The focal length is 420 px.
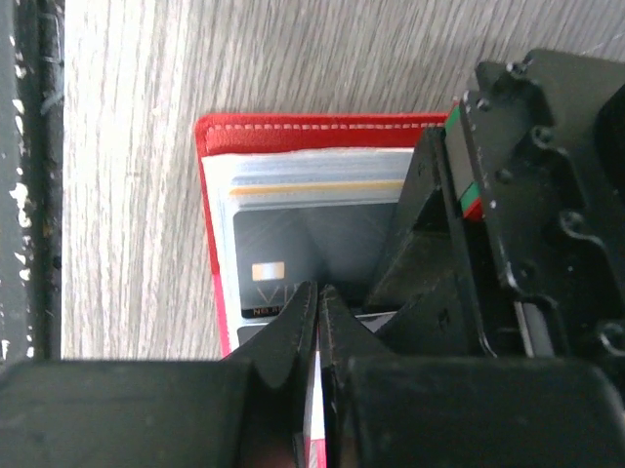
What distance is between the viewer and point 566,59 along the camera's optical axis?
9.7 centimetres

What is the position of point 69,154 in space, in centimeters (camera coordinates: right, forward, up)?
(-7.4, 13.0, 2.4)

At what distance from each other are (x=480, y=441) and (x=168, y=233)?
0.13 m

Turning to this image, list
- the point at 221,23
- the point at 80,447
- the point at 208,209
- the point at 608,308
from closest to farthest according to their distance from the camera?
the point at 80,447
the point at 608,308
the point at 221,23
the point at 208,209

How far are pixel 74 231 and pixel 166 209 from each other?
1.22 inches

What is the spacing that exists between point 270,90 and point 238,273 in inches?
2.39

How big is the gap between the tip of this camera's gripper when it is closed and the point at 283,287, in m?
0.01

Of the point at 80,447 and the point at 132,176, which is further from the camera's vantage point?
the point at 132,176

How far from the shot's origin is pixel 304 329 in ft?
0.32

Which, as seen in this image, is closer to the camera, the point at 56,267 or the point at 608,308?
the point at 608,308

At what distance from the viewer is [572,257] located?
0.07 m

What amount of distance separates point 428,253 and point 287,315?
0.152ft

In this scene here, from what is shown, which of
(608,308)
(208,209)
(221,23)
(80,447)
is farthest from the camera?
(208,209)

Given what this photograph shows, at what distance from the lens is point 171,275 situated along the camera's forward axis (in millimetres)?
156

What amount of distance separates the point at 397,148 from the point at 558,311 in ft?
0.27

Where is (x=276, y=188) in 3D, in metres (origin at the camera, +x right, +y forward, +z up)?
(-0.011, 0.131, 0.014)

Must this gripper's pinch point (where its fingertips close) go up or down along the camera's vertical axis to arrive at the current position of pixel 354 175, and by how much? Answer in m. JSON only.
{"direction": "up", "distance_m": 0.039}

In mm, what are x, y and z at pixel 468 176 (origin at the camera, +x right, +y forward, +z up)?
(33, 90, 12)

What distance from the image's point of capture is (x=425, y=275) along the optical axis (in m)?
0.14

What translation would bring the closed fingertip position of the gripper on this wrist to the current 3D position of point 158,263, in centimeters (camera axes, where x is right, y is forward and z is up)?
(-5.6, 0.4, 0.9)

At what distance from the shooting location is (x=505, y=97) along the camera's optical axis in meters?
0.09

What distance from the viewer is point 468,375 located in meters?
0.03

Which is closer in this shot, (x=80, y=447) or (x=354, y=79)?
(x=80, y=447)

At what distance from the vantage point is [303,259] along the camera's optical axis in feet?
0.48

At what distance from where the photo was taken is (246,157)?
0.421ft

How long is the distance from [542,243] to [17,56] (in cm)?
13.8

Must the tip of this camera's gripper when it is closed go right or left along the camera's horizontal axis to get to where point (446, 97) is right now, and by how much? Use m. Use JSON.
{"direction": "right", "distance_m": 0.044}
